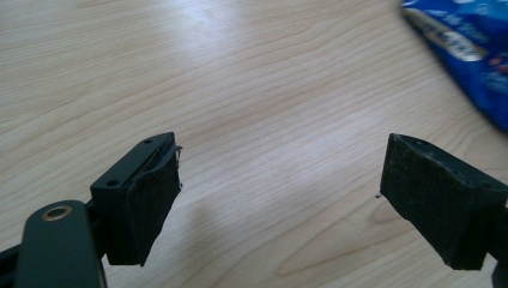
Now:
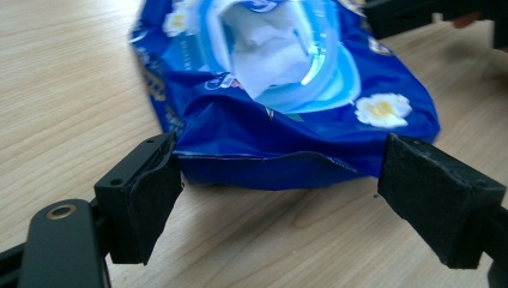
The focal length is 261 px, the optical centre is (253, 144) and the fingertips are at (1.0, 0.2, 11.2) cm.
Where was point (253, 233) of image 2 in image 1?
[330, 220]
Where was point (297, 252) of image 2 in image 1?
[375, 247]
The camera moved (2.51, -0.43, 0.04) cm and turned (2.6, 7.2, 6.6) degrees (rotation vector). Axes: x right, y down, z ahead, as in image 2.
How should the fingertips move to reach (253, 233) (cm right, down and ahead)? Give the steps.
Match in image 1: (330, 220)
Lens distortion: small
Corrected for the turn = (330, 220) rotated by (-2.6, -7.2, -6.6) degrees = (305, 223)
Shift in x = 305 − 253 = 52 px
Pixels from centre = 305 − 253 = 52 px
Depth = (focal length × move right − pixels from centre × move ahead) / shift = (261 × 2.51 − 52 × 0.04) / 52 = (655.11 − 2.08) / 52 = 653.03 / 52 = 12.6 cm
Right of the camera = (x − centre x) × depth / focal length = (253 − 253) × 12.6 / 261 = 0.0 cm
Down from the camera = (y − centre y) × depth / focal length = (233 − 144) × 12.6 / 261 = 4.3 cm
From the fingertips = (right, down, depth) − fingertips = (0.0, 4.3, 12.6) − (1.0, 0.2, 11.2) = (-1.0, 4.1, 1.4) cm
If I closed now, would that point be between the fingertips? no
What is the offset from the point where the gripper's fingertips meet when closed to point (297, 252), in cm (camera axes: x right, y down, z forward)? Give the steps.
Match in image 1: (375, 247)
Lens distortion: small
Corrected for the turn = (375, 247) rotated by (-2.6, -7.2, -6.6) degrees = (350, 243)
Shift in x = 350 − 297 = 53 px
Pixels from centre = 350 − 253 = 97 px
Depth = (focal length × move right − pixels from centre × move ahead) / shift = (261 × 2.51 − 97 × 0.04) / 53 = (655.11 − 3.88) / 53 = 651.23 / 53 = 12.3 cm
Right of the camera = (x − centre x) × depth / focal length = (297 − 253) × 12.3 / 261 = 2.1 cm
Down from the camera = (y − centre y) × depth / focal length = (252 − 144) × 12.3 / 261 = 5.1 cm
From the fingertips = (right, down, depth) − fingertips = (2.1, 5.1, 12.3) − (1.0, 0.2, 11.2) = (1.1, 4.9, 1.1) cm
If I closed now, would that point be between the fingertips? no
